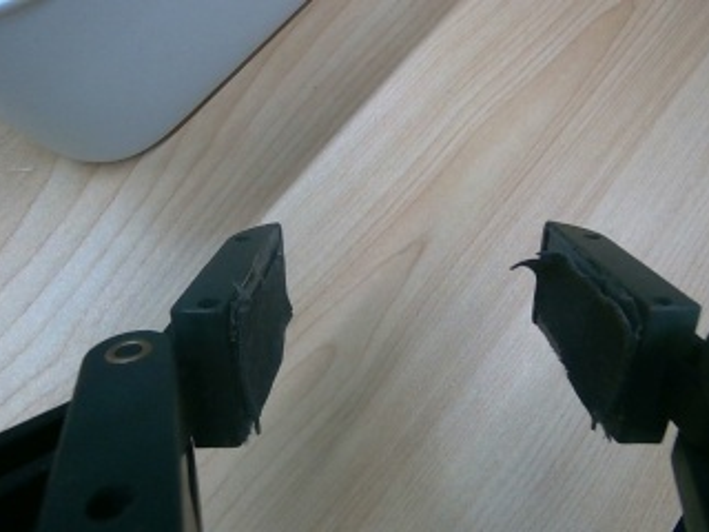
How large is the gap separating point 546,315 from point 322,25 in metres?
0.148

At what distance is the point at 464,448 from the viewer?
15.7cm

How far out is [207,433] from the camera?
0.268 ft

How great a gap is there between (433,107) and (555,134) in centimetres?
4.8

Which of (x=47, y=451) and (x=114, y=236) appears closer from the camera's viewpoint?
(x=47, y=451)

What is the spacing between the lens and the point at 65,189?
0.567 ft

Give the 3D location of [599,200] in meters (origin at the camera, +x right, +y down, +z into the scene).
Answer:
(0.093, -0.025, 0.177)

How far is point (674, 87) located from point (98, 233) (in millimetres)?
228

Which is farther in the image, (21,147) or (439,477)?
(21,147)

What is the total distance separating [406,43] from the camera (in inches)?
7.46

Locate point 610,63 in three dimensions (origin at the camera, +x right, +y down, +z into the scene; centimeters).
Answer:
(10.5, -8.3, 19.0)

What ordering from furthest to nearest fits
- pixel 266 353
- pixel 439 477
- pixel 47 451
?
pixel 439 477
pixel 266 353
pixel 47 451

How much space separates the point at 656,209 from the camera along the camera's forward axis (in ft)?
0.580

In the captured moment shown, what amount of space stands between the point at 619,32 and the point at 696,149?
2.30 inches

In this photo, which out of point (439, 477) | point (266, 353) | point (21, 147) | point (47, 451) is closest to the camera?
point (47, 451)

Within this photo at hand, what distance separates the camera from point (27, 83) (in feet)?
0.399

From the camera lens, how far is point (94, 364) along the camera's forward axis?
0.233 feet

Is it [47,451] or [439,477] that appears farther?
[439,477]

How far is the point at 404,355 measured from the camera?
16.3 cm

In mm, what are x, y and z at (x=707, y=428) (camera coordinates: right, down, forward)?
(50, 23, 65)

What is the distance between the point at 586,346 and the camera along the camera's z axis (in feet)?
0.281

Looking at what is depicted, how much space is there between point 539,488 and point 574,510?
13 mm

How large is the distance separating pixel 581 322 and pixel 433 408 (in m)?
0.083
